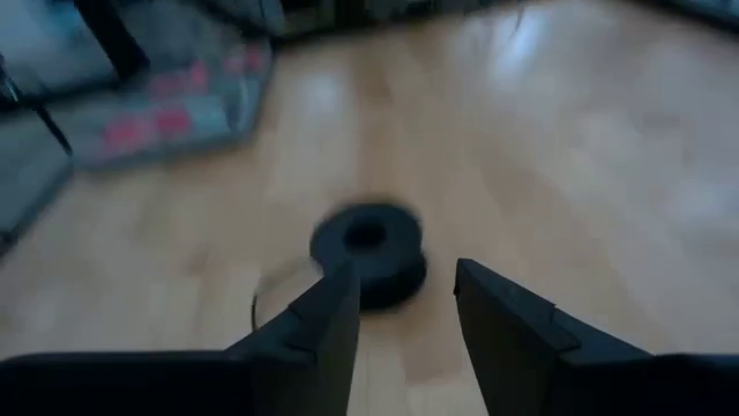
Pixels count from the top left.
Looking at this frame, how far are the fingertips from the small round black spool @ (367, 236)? approx. 11.9 cm
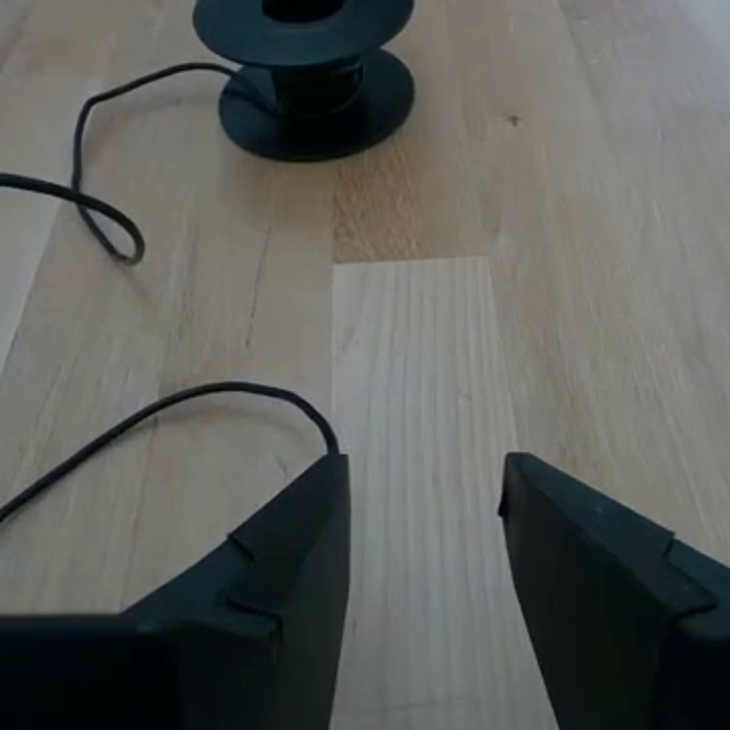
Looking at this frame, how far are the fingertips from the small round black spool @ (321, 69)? approx. 12.8 cm
